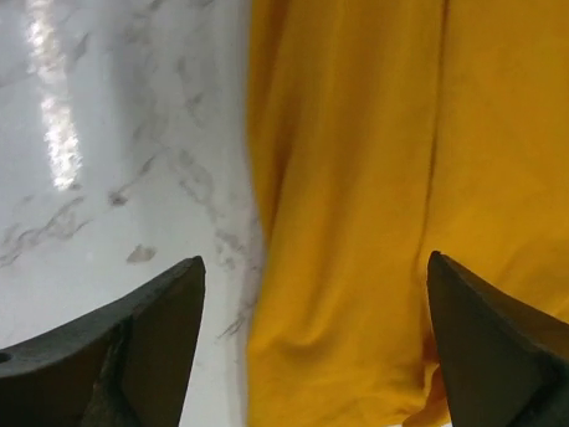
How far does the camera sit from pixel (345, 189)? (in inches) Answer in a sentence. From the viewpoint of this photo, pixel (345, 189) is 7.5 in away.
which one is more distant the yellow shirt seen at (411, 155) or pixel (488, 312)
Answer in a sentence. Seen from the camera, of the yellow shirt seen at (411, 155) and pixel (488, 312) the further one is the yellow shirt seen at (411, 155).
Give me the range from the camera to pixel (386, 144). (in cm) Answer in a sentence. Pixel (386, 144) has a depth from the camera of 19.0 cm.
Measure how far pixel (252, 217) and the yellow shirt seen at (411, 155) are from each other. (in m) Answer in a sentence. distance from pixel (252, 217) to the yellow shirt seen at (411, 155) is roughly 0.069 m
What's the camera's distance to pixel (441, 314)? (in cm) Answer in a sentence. Relative to the camera, pixel (441, 314) sits at a depth of 13.1 cm.
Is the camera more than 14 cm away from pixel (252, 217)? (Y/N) Y
